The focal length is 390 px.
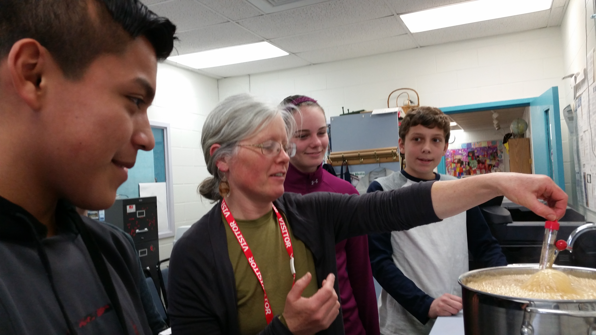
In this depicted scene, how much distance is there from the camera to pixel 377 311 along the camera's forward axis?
1631 millimetres

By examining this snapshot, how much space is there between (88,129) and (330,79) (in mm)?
4806

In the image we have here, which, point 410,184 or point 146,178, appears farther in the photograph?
point 146,178

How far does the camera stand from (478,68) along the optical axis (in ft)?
14.5

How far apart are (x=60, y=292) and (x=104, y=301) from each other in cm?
9

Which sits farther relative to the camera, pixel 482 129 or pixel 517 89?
pixel 482 129

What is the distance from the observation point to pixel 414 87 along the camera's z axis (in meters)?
4.74

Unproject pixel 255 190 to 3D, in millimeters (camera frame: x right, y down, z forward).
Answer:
(-129, 69, 1171)

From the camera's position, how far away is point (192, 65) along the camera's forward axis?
507 centimetres

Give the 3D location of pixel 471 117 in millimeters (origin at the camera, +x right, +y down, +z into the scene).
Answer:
(3285, -944, 7324)

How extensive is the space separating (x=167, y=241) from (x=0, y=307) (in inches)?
177

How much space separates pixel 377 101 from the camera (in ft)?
16.2

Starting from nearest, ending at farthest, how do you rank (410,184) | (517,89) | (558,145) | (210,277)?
(210,277), (410,184), (558,145), (517,89)

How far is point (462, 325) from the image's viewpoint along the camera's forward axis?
4.12ft

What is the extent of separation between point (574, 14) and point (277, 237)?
11.4ft

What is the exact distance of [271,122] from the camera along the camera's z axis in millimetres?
1232

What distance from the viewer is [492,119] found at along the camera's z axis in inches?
314

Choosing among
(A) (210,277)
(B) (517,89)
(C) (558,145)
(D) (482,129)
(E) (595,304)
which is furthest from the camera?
(D) (482,129)

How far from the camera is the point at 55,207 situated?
65 centimetres

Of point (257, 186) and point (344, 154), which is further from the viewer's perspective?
point (344, 154)

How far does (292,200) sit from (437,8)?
10.3ft

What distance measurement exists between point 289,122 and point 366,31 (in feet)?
9.99

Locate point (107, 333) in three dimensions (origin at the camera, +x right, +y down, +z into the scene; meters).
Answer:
(-0.32, 0.28, 0.65)
